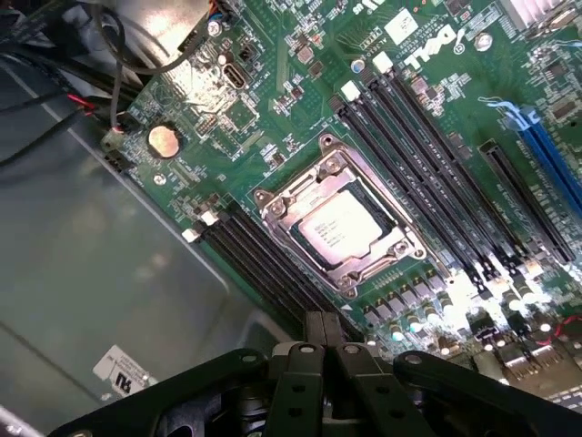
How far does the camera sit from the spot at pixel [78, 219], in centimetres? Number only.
19.7
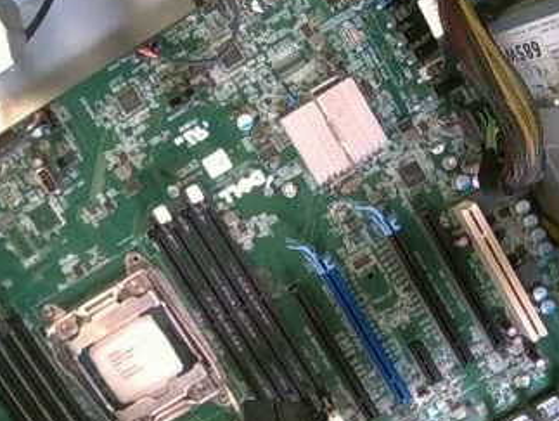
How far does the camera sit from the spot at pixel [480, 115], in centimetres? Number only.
35.8
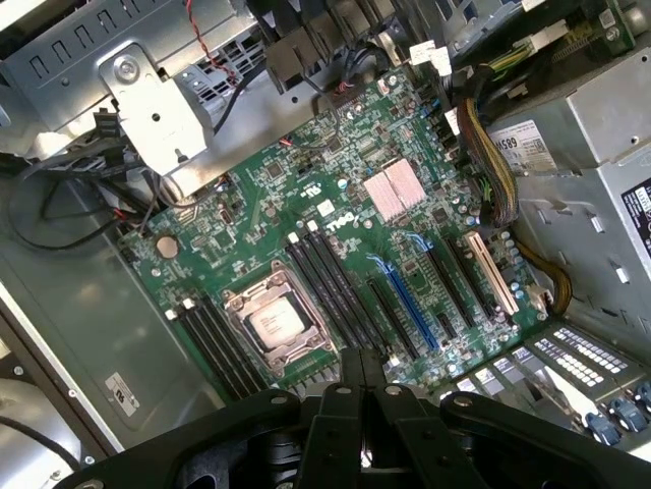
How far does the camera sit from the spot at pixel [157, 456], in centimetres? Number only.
7.8
